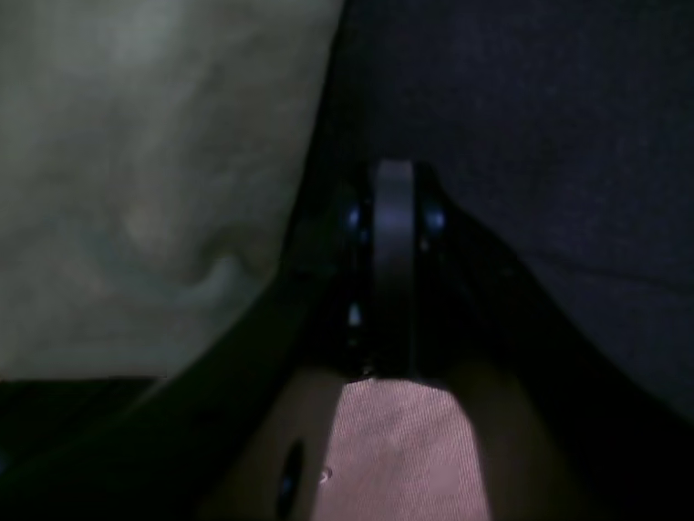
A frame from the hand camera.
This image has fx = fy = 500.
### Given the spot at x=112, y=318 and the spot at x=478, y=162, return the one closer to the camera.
spot at x=478, y=162

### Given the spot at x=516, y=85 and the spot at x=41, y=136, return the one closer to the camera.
spot at x=516, y=85

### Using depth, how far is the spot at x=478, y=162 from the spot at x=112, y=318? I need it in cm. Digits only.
12.5

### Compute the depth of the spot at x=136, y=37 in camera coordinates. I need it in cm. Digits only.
14.4

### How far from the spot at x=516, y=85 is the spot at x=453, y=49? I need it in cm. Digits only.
2.0

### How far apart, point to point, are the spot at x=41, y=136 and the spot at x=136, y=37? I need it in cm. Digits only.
4.4

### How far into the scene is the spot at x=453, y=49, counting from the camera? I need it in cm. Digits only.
13.4

